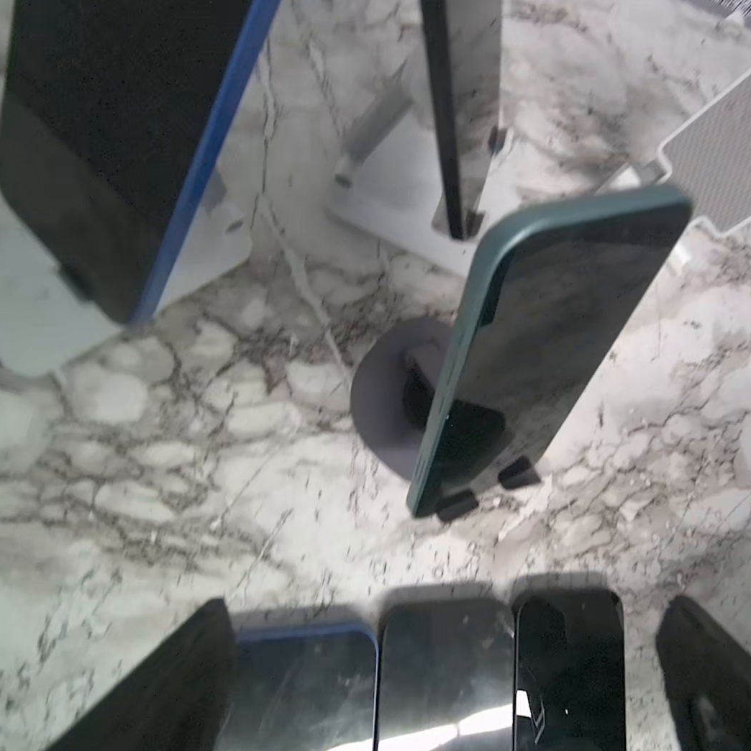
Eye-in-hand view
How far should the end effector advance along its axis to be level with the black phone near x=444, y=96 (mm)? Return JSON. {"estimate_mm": 112}
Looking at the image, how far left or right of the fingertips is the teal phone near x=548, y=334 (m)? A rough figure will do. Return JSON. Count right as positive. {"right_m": 0.03}
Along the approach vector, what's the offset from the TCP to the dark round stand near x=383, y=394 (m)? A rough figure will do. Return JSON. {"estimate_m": 0.16}
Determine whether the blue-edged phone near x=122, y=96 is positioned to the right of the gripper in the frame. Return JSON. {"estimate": false}
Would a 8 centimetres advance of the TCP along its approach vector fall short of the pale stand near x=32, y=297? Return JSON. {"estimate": true}
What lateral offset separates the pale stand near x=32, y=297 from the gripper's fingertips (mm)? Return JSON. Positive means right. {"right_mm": -169}
